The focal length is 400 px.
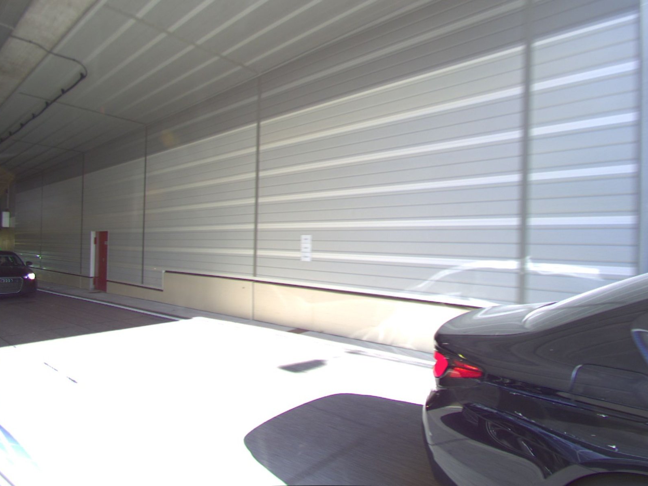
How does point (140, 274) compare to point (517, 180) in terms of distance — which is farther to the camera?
point (140, 274)

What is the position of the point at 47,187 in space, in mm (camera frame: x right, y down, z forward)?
(-11891, -2331, 17443)

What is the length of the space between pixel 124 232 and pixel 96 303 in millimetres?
2259

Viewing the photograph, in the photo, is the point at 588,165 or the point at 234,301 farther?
the point at 234,301

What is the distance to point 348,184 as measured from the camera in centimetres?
643

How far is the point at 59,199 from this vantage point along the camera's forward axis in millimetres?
16321

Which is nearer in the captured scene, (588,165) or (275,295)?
(588,165)

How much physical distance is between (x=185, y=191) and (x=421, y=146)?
634cm

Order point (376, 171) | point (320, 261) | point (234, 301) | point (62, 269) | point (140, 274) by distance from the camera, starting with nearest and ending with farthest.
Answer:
point (376, 171), point (320, 261), point (234, 301), point (140, 274), point (62, 269)

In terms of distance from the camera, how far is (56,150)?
14.2 metres

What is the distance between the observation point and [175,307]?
10045 millimetres

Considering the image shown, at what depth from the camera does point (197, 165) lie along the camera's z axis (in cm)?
946

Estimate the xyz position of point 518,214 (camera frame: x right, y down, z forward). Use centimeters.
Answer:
(228, -33, 474)

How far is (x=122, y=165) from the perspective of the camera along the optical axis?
12.4m

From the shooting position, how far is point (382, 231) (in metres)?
5.98

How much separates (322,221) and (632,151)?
4.19 meters

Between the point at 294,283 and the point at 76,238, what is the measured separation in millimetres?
11679

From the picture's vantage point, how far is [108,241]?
12.9 m

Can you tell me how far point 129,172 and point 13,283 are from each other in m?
4.76

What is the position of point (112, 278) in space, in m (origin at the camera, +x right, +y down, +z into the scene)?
(-6.62, 1.09, 12.68)

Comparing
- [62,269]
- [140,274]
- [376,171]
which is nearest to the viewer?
[376,171]

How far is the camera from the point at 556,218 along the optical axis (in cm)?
447

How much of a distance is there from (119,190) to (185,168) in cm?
392
